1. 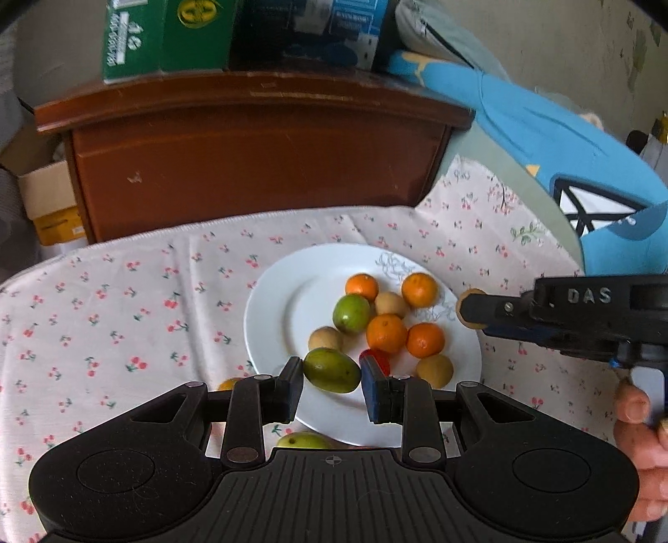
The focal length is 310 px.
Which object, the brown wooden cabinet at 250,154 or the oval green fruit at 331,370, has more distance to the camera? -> Between the brown wooden cabinet at 250,154 and the oval green fruit at 331,370, the object deeper in the scene is the brown wooden cabinet.
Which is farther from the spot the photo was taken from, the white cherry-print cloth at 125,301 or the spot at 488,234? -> Of the white cherry-print cloth at 125,301 and the spot at 488,234, the one farther from the camera is the spot at 488,234.
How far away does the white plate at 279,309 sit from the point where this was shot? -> Judging by eye, the white plate at 279,309 is 25.2 cm from the camera.
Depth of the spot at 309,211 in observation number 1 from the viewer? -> The camera depth at the spot at 309,211 in observation number 1 is 36.5 cm.
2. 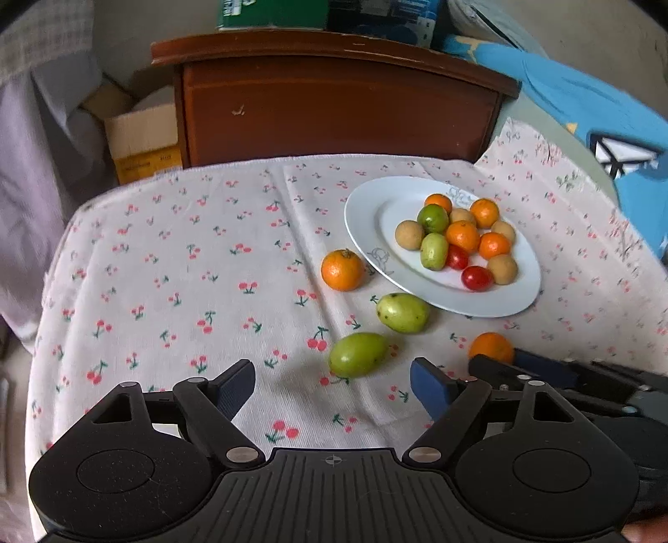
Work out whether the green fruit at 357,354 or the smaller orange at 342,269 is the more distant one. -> Ranking the green fruit at 357,354 and the smaller orange at 342,269 by depth, the farther comes out as the smaller orange.
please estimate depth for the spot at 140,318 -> From the lens, the spot at 140,318 is about 19.1 cm away.
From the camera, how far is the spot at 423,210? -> The distance between the camera and the spot at 423,210 comes out to 27.7 cm.
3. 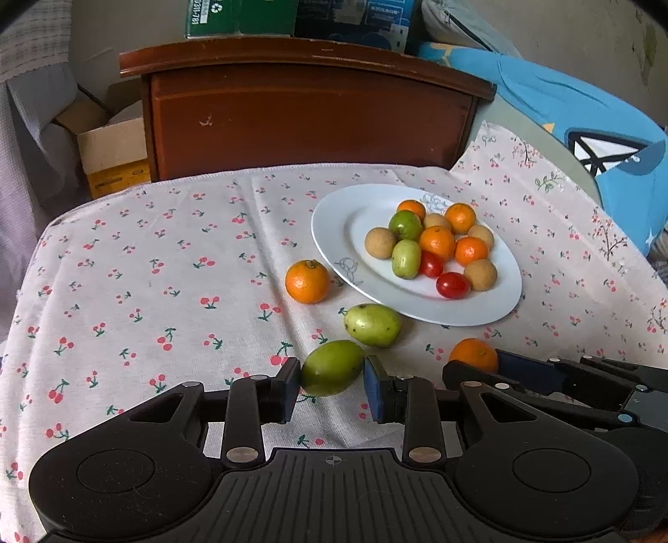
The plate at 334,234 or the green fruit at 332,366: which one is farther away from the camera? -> Depth comparison of the plate at 334,234 and the green fruit at 332,366: the farther is the plate.
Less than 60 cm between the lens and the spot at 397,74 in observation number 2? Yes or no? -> yes
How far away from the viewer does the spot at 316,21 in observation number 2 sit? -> From the lens, the spot at 316,21 in observation number 2 is about 23.4 cm away.
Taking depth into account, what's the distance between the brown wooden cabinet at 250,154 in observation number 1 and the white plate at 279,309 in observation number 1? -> From the brown wooden cabinet at 250,154 in observation number 1 to the white plate at 279,309 in observation number 1 it is 16.1 cm.
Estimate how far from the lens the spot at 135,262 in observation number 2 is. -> From the lens, the spot at 135,262 in observation number 2 is about 22.5 cm away.
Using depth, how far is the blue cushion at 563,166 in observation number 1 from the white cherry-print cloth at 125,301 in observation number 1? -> distance from the blue cushion at 563,166 in observation number 1 to the white cherry-print cloth at 125,301 in observation number 1 is roughly 45.3 cm
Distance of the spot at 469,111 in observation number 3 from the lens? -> The estimated depth of the spot at 469,111 in observation number 3 from the camera is 39.0 cm.
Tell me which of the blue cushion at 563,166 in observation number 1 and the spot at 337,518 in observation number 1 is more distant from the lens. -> Of the blue cushion at 563,166 in observation number 1 and the spot at 337,518 in observation number 1, the camera is farther from the blue cushion at 563,166 in observation number 1.
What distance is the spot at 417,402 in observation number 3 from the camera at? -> Measured from the camera, the spot at 417,402 in observation number 3 is 8.6 cm away.
